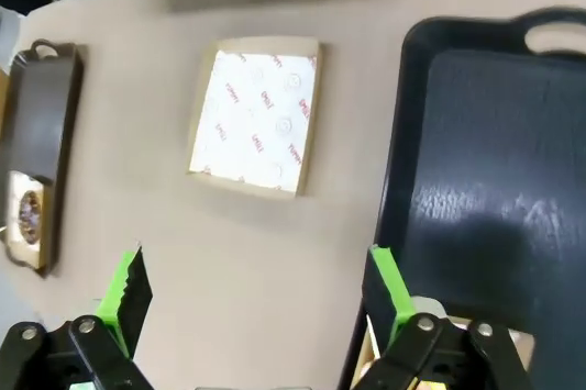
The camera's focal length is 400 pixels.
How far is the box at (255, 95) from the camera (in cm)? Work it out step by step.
Real size: about 16.0 cm
Edge pixels: (243, 191), (264, 36)
Size in pixels = sqrt((264 - 243)^2 + (191 - 36)^2) = 156 px
Depth = focal length * real size / size in pixels = 400 * 16.0 / 156 = 41.0 cm
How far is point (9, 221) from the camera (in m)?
0.655
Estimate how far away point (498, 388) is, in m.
0.063
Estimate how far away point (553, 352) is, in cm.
21.7
